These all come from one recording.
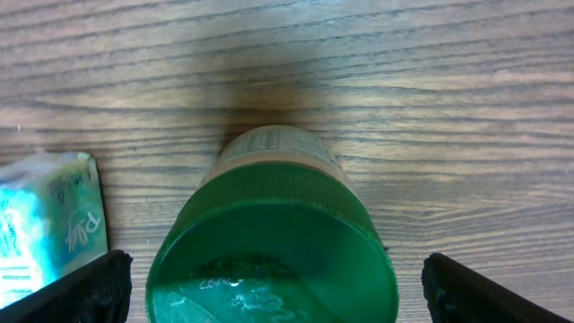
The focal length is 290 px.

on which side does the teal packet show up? Left.
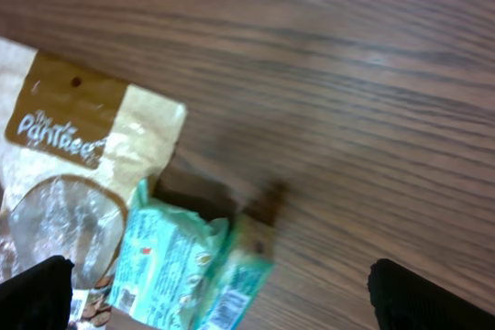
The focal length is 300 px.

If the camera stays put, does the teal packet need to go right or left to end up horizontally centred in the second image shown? Right.
